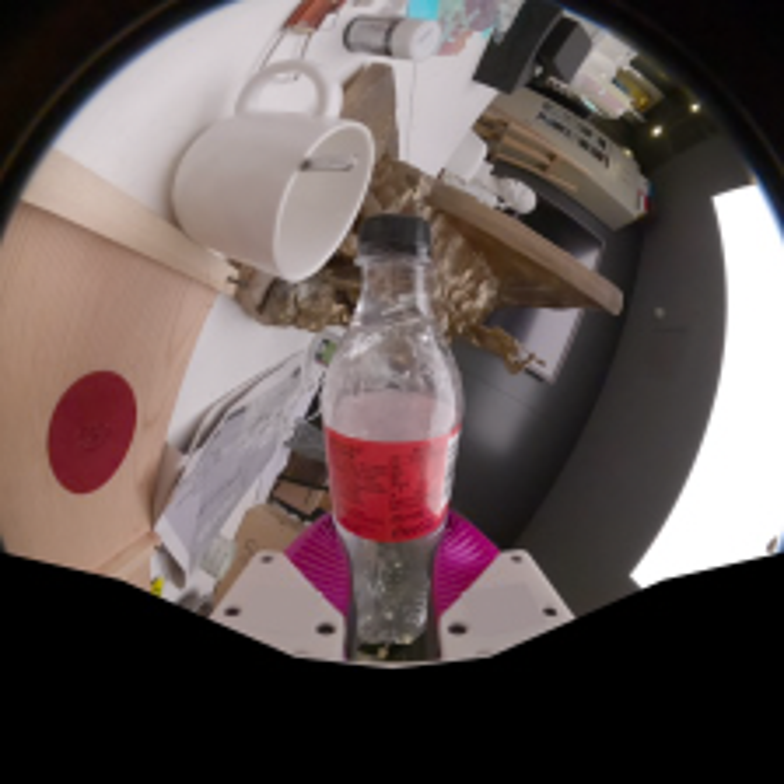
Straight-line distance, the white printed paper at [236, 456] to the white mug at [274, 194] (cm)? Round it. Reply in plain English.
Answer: The segment joining the white printed paper at [236, 456] and the white mug at [274, 194] has a length of 40 cm.
